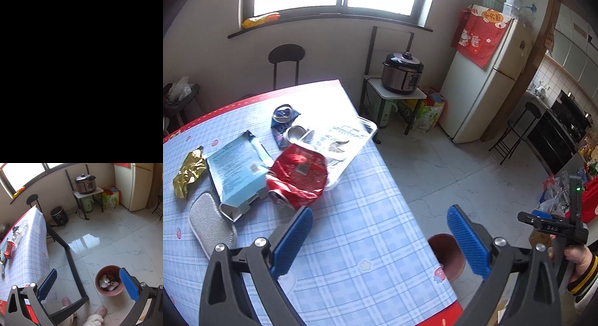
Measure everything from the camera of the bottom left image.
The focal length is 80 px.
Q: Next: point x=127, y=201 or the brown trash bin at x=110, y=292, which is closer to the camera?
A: The brown trash bin at x=110, y=292, it seems.
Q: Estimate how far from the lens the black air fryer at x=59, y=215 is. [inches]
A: 45.5 in from the camera.
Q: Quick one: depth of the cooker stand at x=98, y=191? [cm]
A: The cooker stand at x=98, y=191 sits about 87.4 cm away.
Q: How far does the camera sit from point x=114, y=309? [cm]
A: Roughly 56.1 cm from the viewpoint.
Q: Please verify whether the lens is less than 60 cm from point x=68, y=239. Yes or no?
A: No.
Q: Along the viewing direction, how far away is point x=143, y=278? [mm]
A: Approximately 610 mm.
